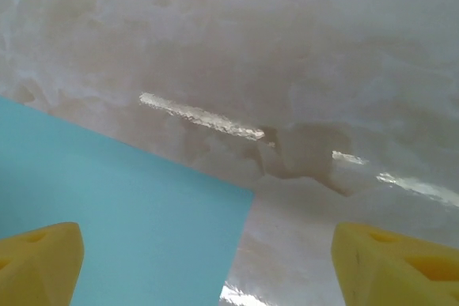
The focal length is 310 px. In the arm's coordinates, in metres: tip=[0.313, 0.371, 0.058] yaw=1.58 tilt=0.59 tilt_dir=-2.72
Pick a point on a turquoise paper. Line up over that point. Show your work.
Turquoise paper: pixel (161, 223)
Going straight down, the gripper lands at: (234, 207)
Offset right in the picture ≈ -0.035 m
Offset up in the picture ≈ -0.009 m
Picture right, in the arm's axes = (cos(yaw), sin(yaw)) = (cos(1.58), sin(1.58)) = (-0.009, 1.000)
Picture up, in the arm's axes = (-sin(yaw), cos(yaw)) = (-1.000, -0.009)
Move = offset right × picture right + offset up × picture up = -0.035 × (-0.009, 1.000) + (-0.009) × (-1.000, -0.009) = (0.009, -0.035) m
Target = tip + move = (0.313, 0.371) + (0.009, -0.035) = (0.322, 0.336) m
Distance to move = √(0.009² + (-0.035)²) = 0.036 m
Already lined up (within 0.02 m)? 0.036 ≥ 0.02, so no
